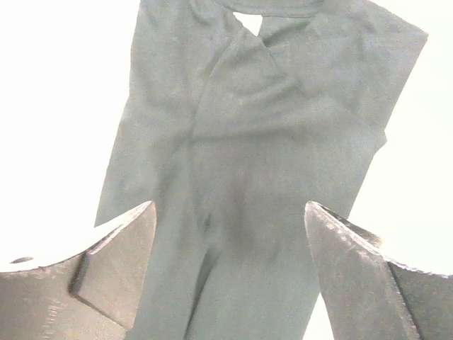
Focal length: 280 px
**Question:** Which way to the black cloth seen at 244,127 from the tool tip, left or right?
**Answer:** right

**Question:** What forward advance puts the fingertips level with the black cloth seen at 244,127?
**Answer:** approximately 12.4 centimeters

